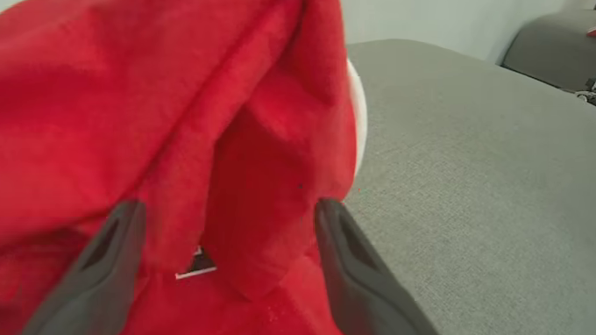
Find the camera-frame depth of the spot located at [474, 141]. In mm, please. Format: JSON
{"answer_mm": 458}

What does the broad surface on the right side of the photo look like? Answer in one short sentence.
It is a plain grey surface that looks like fabric.

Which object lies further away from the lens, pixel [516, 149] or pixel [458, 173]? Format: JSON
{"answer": "pixel [516, 149]"}

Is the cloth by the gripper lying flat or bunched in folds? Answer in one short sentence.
It is bunched up in loose folds.

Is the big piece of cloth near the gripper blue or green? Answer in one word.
Red

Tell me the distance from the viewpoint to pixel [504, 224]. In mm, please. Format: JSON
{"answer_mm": 343}

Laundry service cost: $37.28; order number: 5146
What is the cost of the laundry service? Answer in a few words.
$37.28

